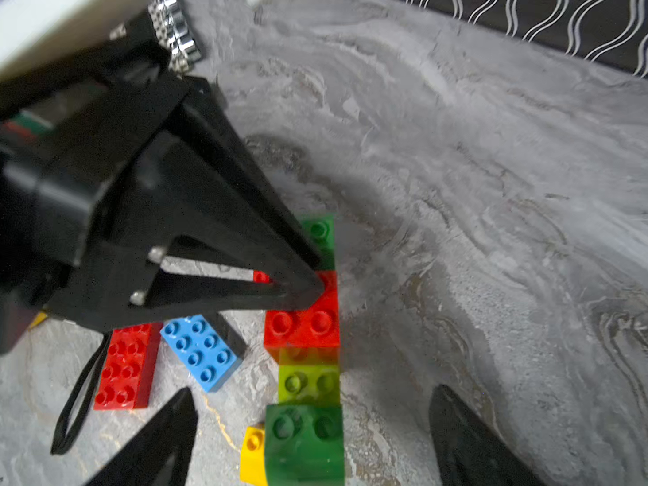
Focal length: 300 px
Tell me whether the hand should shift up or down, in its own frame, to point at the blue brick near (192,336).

down

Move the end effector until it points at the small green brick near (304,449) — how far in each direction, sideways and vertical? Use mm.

left by 5, down by 32

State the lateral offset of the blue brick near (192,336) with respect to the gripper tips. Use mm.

left by 102

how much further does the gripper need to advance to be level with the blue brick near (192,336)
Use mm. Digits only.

120

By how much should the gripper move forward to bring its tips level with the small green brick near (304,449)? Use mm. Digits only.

6

